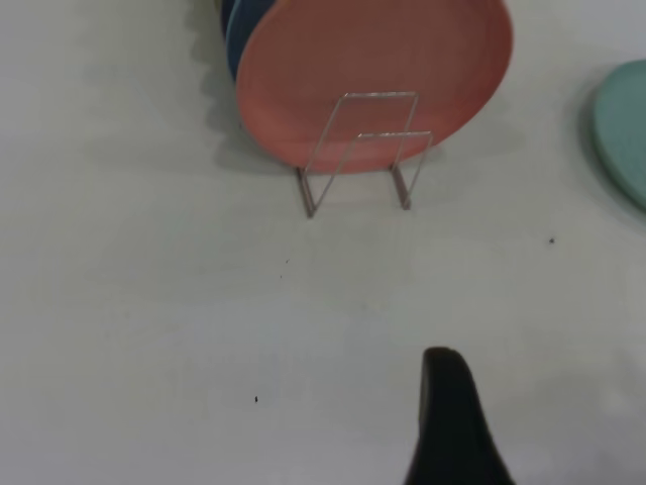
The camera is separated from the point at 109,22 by 54.3 centimeters.
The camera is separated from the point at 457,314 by 48.1 centimeters.
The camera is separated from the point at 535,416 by 45.6 centimeters.
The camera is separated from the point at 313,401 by 42.9 centimeters.
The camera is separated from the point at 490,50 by 44.3 centimeters.
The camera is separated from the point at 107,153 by 48.6 centimeters.
